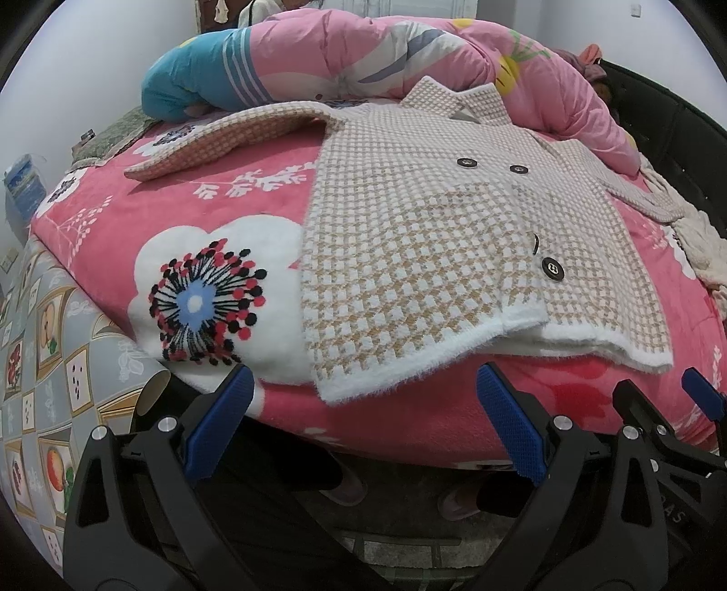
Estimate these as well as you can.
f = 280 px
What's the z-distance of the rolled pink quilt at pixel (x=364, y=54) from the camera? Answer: The depth is 465 millimeters.
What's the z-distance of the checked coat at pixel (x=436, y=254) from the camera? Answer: The depth is 195 millimeters.
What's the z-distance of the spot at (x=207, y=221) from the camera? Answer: The depth is 263 millimeters.
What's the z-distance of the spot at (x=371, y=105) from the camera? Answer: The depth is 483 millimeters.
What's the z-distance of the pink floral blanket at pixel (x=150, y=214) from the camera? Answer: The depth is 280 millimeters.
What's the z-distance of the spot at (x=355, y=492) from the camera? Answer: The depth is 475 millimeters.
